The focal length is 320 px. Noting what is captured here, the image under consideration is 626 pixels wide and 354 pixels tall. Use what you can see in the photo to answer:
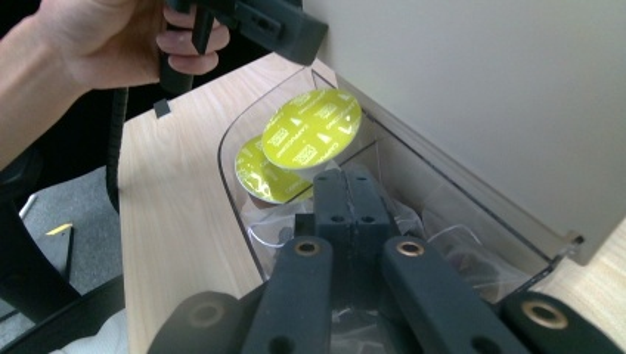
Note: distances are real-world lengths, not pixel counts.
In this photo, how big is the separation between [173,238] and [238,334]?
259mm

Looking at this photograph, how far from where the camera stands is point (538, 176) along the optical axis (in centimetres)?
8.2

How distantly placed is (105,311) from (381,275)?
463mm

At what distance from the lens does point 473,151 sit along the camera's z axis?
0.099 meters

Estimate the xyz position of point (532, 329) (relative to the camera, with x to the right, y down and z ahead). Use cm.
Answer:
(3.5, 2.4, 5.1)

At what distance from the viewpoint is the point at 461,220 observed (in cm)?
12.3

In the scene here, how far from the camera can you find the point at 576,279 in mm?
189

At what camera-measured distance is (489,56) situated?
82 mm

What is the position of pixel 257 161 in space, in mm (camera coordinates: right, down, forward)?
(-31, -9, 183)

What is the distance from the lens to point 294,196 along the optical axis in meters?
0.159

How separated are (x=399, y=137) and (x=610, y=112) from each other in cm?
7.8

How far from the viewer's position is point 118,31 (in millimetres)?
202

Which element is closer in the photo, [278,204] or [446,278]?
[446,278]

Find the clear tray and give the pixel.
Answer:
(244, 214)

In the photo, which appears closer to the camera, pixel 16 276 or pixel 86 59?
pixel 86 59

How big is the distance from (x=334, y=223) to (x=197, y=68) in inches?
7.59

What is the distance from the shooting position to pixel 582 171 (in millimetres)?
72

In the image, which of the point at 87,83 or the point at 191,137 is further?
the point at 191,137
